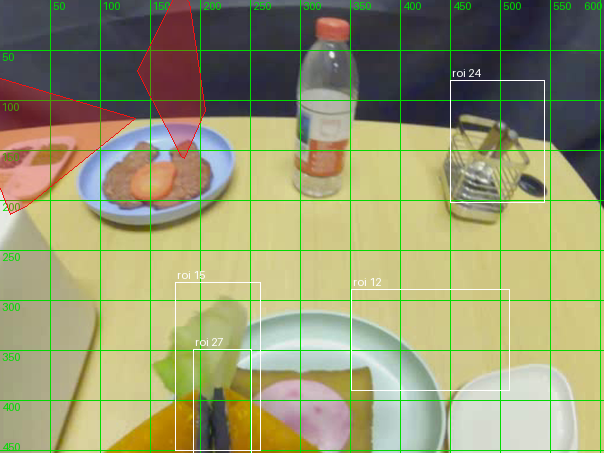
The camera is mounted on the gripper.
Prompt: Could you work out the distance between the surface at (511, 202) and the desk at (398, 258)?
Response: About 23.4 cm.

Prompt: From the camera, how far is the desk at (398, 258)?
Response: About 40.1 cm.

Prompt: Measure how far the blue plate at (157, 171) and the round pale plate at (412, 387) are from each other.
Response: About 39.4 cm.

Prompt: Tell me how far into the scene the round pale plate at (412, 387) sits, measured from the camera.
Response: About 27.0 cm.

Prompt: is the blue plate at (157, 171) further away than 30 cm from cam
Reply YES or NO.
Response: YES.

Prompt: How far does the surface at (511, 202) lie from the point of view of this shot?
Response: About 48.5 cm.

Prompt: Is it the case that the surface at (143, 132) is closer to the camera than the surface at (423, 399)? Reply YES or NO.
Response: NO.

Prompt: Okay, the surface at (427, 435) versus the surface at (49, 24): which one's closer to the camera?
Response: The surface at (427, 435).

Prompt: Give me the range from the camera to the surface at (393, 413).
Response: About 25.9 cm.

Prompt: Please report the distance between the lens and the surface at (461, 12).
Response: About 55.6 cm.

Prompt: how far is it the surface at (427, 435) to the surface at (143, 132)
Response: About 55.7 cm.

